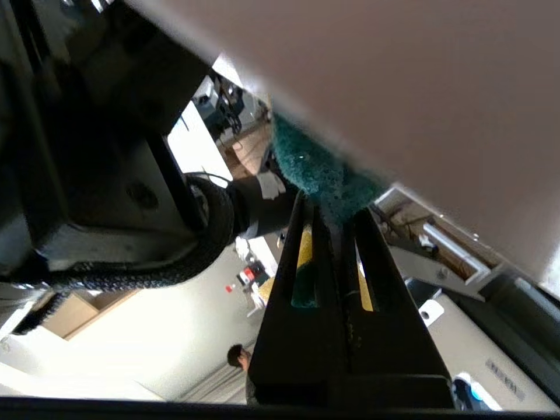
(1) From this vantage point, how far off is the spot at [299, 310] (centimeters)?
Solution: 8.3
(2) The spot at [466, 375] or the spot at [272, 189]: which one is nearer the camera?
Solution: spot at [466, 375]
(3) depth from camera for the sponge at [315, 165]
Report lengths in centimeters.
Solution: 9.3
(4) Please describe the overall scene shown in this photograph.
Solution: The photograph shows a tilted view of a cluttered indoor room, with a black robotic gripper in the foreground holding a green and yellow sponge near a smooth, pale surface. Black mechanical parts and a braided cable appear on the left. Various pieces of equipment and part of a person are visible in the background.
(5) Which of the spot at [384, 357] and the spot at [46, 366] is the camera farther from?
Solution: spot at [46, 366]
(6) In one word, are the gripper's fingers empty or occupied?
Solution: Occupied
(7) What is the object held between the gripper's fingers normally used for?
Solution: Scrubbing and cleaning surfaces
